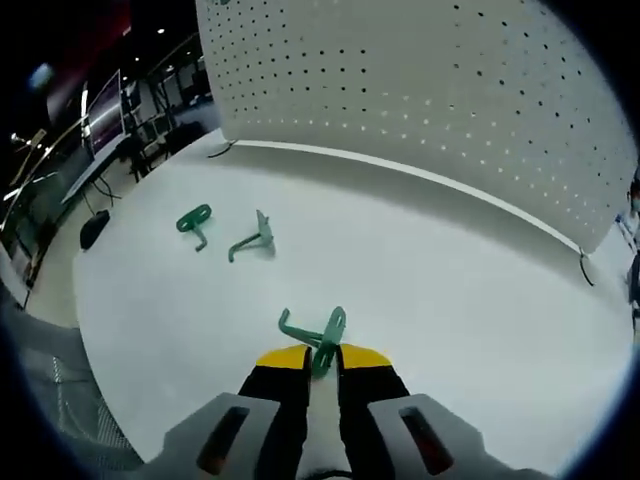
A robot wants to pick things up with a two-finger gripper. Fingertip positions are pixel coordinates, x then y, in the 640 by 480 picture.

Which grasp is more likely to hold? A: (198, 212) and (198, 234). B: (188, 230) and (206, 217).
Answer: A

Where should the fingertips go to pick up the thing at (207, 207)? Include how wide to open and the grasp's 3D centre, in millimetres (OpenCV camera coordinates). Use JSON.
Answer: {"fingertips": [[174, 240], [221, 208]], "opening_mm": 66, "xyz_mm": [-139, -26, 203]}

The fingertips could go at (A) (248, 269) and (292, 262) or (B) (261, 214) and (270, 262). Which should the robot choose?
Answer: B

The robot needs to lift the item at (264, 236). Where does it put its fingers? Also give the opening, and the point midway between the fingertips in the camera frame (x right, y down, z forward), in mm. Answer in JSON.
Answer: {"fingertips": [[251, 239], [283, 230]], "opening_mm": 30, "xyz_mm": [-50, -11, 183]}

